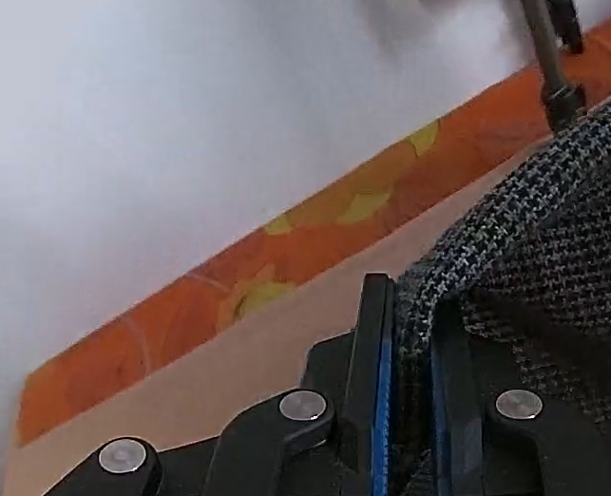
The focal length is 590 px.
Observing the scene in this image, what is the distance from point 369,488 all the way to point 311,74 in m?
0.361

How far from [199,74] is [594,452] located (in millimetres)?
360

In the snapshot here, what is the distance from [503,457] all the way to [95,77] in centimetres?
36.1

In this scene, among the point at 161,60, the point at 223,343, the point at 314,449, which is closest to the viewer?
the point at 314,449

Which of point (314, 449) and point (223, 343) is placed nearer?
point (314, 449)

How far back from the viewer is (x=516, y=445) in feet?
0.240

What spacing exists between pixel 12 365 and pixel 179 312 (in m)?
0.214

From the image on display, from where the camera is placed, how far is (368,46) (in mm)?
390

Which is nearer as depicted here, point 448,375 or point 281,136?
point 448,375

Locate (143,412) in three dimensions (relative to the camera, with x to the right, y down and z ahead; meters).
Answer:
(-0.135, 0.139, 0.459)

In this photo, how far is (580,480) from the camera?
63 millimetres

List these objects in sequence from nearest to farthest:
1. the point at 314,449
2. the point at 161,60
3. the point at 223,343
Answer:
the point at 314,449 < the point at 161,60 < the point at 223,343

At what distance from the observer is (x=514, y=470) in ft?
0.232

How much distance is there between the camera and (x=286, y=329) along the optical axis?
429mm

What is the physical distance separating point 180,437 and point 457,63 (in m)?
0.357

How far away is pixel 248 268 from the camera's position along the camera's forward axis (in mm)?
488

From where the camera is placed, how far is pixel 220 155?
17.04 inches

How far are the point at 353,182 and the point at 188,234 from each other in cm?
14.5

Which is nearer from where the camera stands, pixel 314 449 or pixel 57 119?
pixel 314 449

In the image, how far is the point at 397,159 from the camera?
18.40 inches

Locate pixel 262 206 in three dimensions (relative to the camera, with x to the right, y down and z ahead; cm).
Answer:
(-3.5, -3.3, 48.1)

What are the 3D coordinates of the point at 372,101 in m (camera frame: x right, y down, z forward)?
(0.050, -0.110, 0.428)

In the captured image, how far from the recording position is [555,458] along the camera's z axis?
0.221 ft
